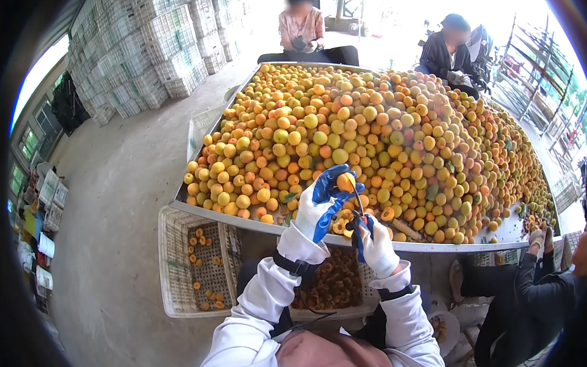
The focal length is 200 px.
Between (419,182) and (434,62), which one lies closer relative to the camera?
(419,182)

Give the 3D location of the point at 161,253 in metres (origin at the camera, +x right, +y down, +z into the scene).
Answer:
(-0.596, 0.314, 0.686)

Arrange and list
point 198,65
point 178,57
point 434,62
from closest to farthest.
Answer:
point 434,62 → point 178,57 → point 198,65

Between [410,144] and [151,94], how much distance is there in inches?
92.08

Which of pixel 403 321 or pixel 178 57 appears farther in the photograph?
pixel 178 57

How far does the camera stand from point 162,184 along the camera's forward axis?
1.204 meters

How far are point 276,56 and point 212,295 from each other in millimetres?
1597

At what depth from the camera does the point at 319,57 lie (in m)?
1.230

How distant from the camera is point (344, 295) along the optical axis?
694 mm

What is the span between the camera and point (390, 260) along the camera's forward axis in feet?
1.034

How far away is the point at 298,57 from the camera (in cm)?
124.0

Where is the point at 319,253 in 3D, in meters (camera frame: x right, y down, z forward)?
(0.047, 0.130, 0.343)

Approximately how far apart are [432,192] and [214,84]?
222.9 centimetres

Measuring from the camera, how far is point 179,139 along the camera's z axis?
1.419 m

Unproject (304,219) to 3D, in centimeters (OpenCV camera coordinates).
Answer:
(1.9, 6.2, 33.5)

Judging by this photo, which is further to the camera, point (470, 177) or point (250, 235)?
point (250, 235)

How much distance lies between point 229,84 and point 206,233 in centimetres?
149.6

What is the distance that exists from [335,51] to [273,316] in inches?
62.03

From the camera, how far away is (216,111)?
1146mm

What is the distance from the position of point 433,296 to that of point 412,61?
2178 mm

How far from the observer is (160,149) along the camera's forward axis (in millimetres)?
1390

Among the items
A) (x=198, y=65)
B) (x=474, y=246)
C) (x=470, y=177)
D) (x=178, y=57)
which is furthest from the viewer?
(x=198, y=65)

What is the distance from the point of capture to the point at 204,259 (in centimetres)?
90.1
